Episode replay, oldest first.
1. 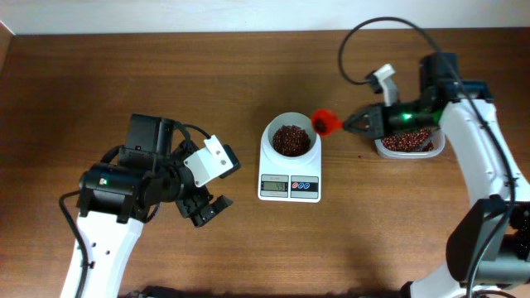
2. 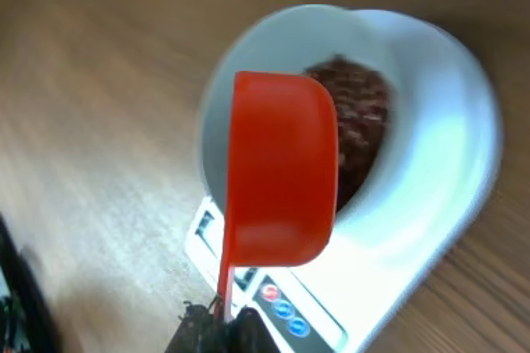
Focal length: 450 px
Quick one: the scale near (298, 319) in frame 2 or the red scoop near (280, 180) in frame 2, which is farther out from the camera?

scale

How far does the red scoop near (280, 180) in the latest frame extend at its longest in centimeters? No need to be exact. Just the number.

5

